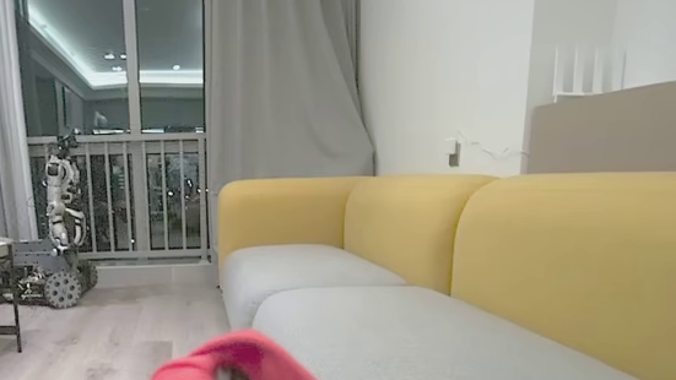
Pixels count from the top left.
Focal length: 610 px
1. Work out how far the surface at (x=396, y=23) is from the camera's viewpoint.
3530 mm
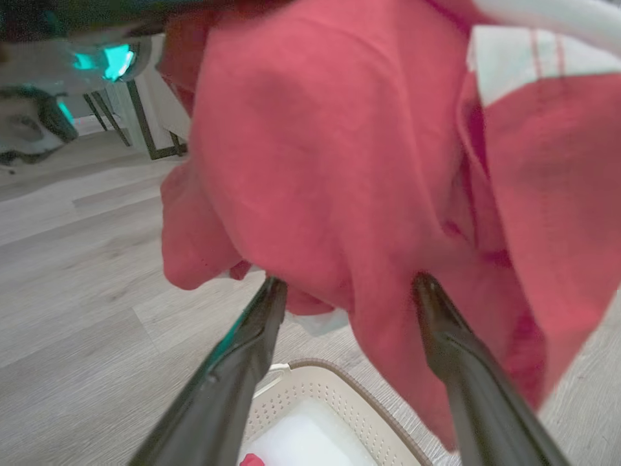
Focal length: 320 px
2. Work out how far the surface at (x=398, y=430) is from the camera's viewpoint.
406 mm
